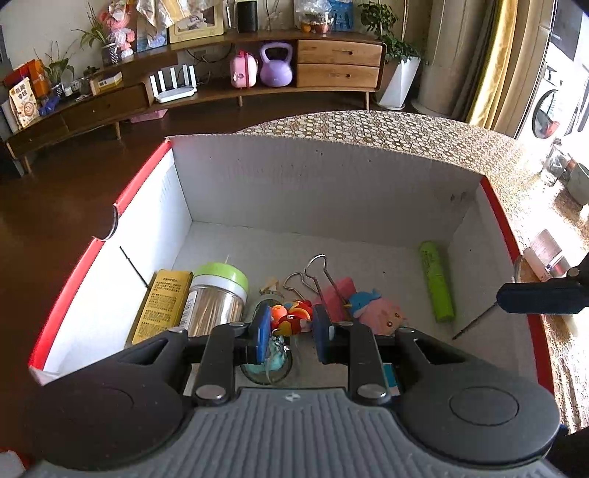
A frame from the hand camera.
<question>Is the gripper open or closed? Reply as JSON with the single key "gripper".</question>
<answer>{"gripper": "open"}</answer>
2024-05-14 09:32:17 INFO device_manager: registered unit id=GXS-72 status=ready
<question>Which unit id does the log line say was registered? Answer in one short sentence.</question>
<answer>The registered unit id is GXS-72.</answer>
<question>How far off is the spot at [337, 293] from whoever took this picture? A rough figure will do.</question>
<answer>~8in</answer>
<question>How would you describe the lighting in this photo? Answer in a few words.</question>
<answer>Indoor light, brighter on the right</answer>
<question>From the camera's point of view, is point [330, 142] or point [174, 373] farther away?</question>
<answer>point [330, 142]</answer>
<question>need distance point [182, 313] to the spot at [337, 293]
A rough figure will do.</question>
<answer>~5in</answer>
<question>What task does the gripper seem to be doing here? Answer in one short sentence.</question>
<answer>It seems to be picking up or placing a small colourful item in a white box of assorted objects.</answer>
